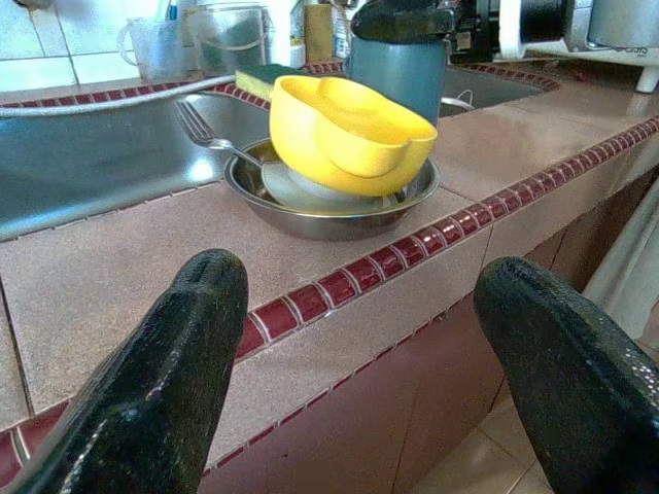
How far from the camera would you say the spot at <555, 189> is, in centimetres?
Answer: 36.3
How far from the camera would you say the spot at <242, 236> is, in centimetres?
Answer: 26.8
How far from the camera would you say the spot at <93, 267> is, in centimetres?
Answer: 23.4
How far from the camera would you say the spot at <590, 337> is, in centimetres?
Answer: 6.8
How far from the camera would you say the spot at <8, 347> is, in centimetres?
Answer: 18.5
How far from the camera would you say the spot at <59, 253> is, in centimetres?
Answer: 24.4
